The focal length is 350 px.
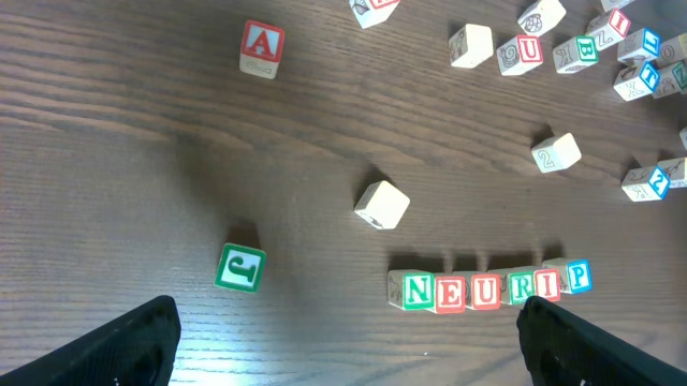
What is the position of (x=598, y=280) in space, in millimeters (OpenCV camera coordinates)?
(288, 99, 393)

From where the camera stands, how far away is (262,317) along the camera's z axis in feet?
0.909

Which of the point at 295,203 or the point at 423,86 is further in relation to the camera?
the point at 423,86

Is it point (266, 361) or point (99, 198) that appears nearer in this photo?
point (99, 198)

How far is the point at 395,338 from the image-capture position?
310 mm

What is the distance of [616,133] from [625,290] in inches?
7.47

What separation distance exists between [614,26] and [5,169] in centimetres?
60.0

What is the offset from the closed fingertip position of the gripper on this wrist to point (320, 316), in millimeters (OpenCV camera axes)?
(-20, 69, 196)

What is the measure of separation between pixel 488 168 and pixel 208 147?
10.71 inches

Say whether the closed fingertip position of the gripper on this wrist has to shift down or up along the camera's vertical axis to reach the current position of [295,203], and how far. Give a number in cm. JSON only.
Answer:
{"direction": "up", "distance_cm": 2.6}

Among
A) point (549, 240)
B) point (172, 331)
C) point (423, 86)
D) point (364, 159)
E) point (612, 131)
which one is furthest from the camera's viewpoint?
point (612, 131)

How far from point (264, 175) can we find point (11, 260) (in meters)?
0.178

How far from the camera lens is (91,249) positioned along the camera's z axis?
0.807 ft

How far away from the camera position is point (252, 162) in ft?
0.945

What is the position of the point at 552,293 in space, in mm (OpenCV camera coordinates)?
(196, 95, 329)

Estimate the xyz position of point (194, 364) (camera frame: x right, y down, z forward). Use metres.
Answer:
(-0.113, 0.128, 0.259)

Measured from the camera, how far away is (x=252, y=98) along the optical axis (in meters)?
0.294

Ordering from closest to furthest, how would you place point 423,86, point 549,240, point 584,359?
point 584,359
point 423,86
point 549,240

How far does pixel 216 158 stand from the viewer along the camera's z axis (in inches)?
10.99

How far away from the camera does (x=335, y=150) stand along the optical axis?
312mm

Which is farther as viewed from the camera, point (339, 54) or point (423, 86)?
point (423, 86)

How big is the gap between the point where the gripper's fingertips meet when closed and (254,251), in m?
0.170

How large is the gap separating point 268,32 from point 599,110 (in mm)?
402

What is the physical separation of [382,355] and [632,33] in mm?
487

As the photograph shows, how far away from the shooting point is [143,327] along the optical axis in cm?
7.9

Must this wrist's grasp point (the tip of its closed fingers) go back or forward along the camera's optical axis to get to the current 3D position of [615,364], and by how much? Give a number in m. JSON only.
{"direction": "back", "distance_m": 0.033}

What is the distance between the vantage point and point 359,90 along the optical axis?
32.5 cm
